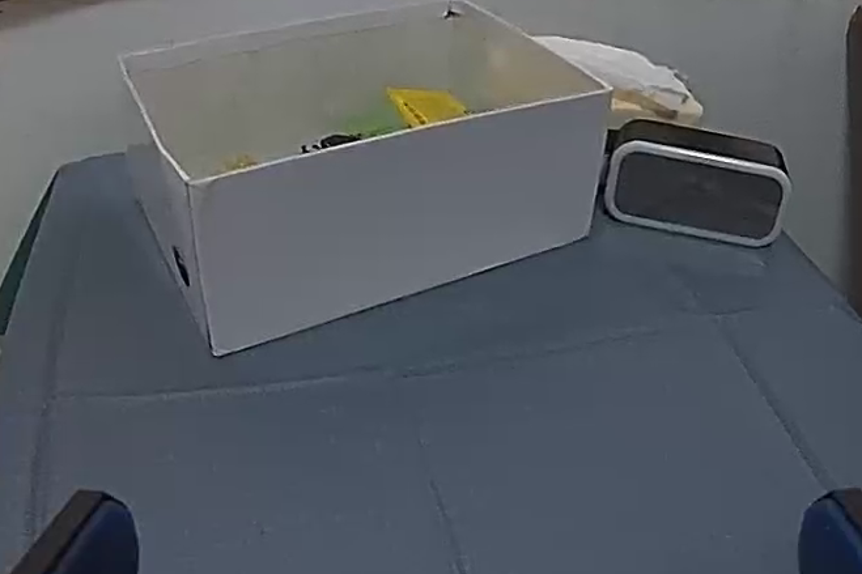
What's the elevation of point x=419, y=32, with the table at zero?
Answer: approx. 95 mm
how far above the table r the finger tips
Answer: approx. 222 mm
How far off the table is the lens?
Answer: approx. 327 mm
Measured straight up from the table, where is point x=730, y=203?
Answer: approx. 34 mm
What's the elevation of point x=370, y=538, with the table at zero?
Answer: approx. 0 mm
